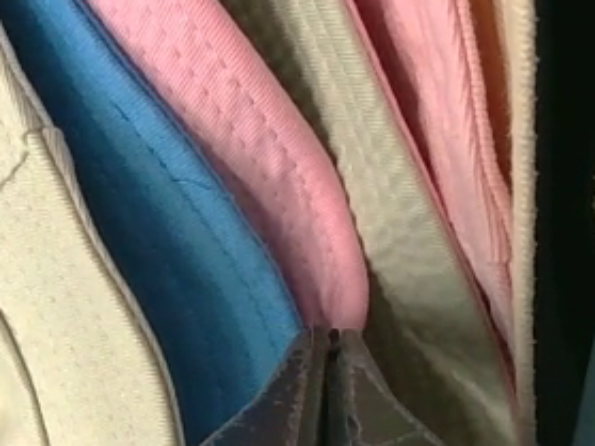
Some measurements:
Given 30 centimeters, is the spot at (178, 116) nearer the camera than that?
Answer:
yes
The spot at (485, 240) — depth in cm?
Answer:
10.4 centimeters
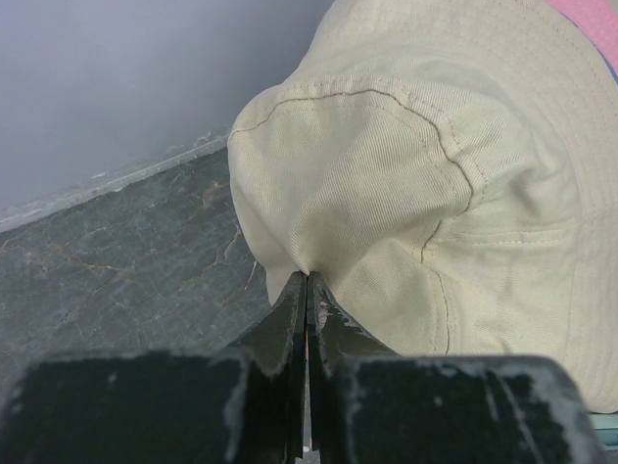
Given 25 centimeters, is the spot at (550, 80) nearer the camera than that?
Answer:
yes
The spot at (204, 25) — depth in cm?
Answer:
32.7 centimeters
